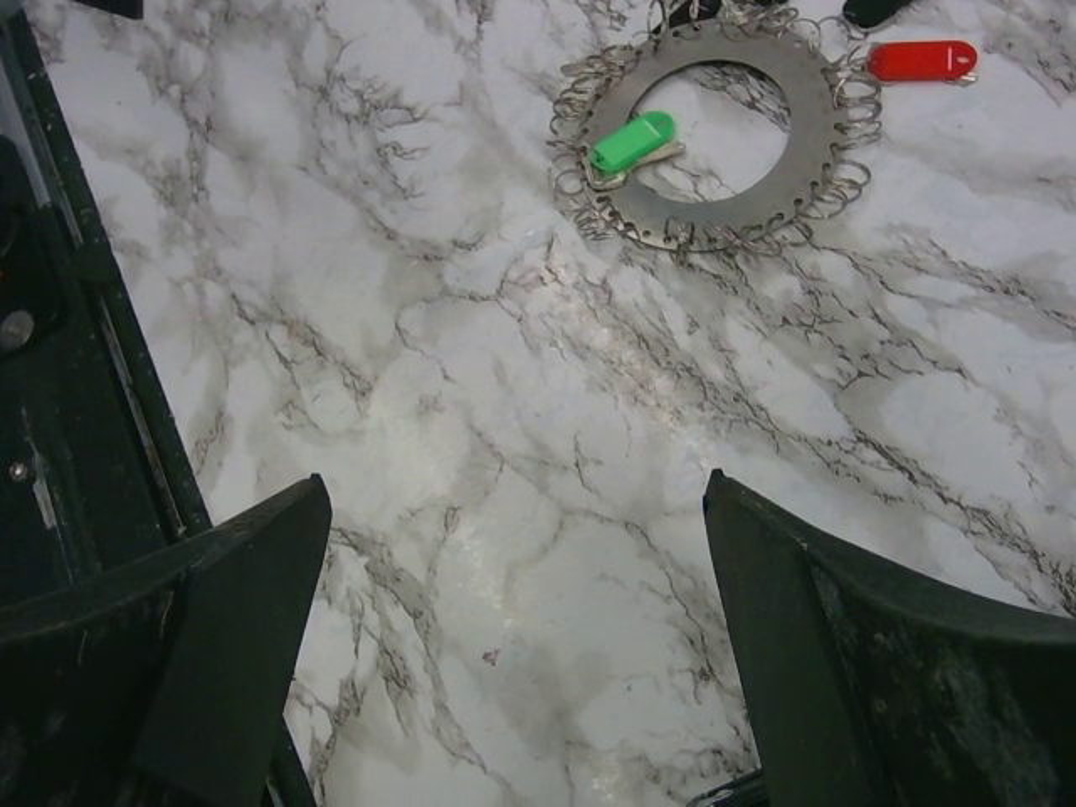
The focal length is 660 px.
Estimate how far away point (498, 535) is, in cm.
32.0
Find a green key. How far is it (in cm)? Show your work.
Pixel: (651, 130)
Endpoints: (596, 166), (671, 118)
Span in the image = sqrt((671 - 596)**2 + (166 - 118)**2) = 89 px
True span ~ 4.9 cm
Depth = focal length * true span / span in the image = 660 * 4.9 / 89 = 36.3 cm
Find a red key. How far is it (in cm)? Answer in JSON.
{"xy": [950, 59], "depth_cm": 32.1}
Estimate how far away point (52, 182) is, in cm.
49.2
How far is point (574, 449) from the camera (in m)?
0.322
